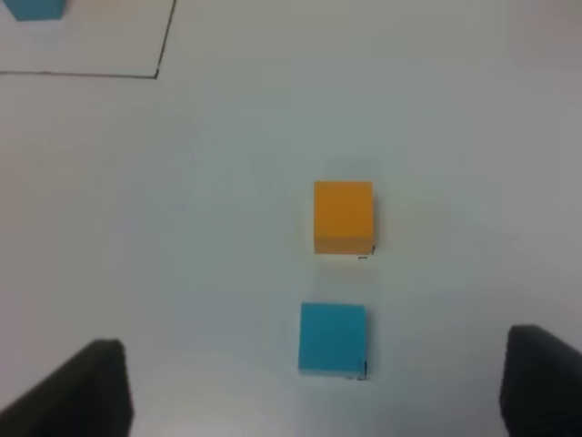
Query: I'd like the distance from the camera to the spot at pixel (173, 86).
Result: The spot at pixel (173, 86) sits about 46.0 cm away.
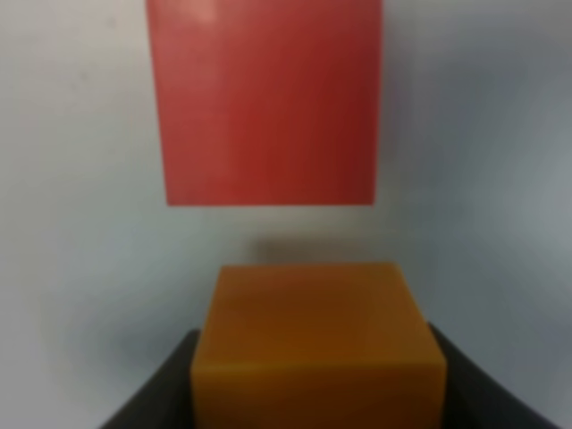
Query: I'd like the distance from the camera to the spot at pixel (31, 100).
Result: The spot at pixel (31, 100) sits about 13.4 cm away.
